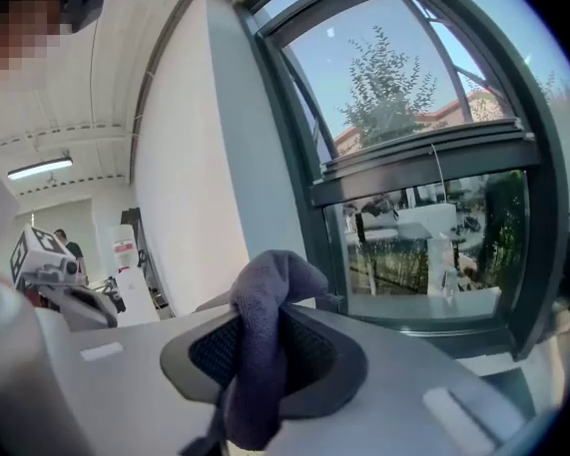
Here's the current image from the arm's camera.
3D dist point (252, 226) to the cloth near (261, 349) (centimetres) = 26.1
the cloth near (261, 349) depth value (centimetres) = 8.1
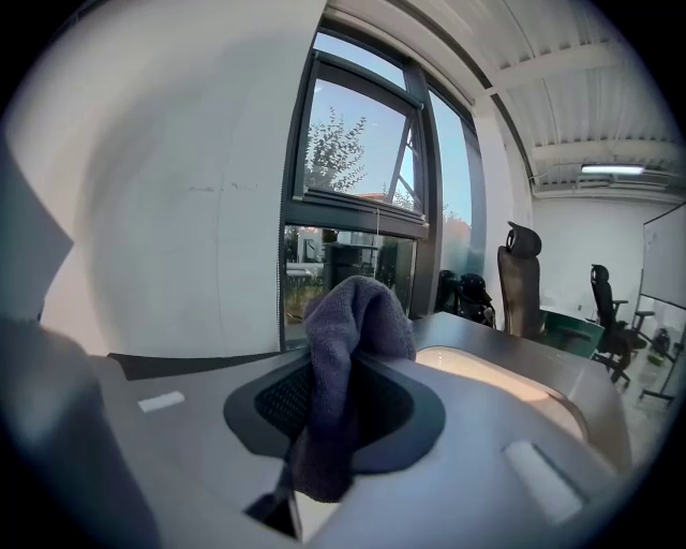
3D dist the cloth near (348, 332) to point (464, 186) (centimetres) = 168.3
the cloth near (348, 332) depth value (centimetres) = 9.3
